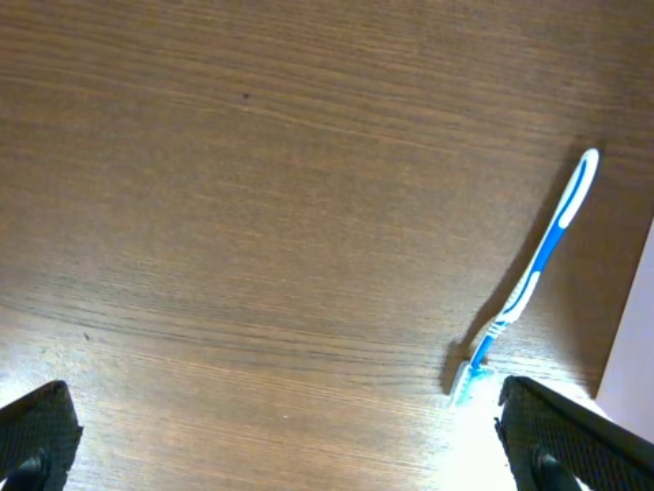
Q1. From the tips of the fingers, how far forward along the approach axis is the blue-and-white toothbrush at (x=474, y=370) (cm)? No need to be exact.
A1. Around 16 cm to go.

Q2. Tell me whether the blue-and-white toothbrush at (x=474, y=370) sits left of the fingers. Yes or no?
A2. No.

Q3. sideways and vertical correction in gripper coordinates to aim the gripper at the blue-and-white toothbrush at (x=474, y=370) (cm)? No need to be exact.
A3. Move the gripper 12 cm to the right and 14 cm down.

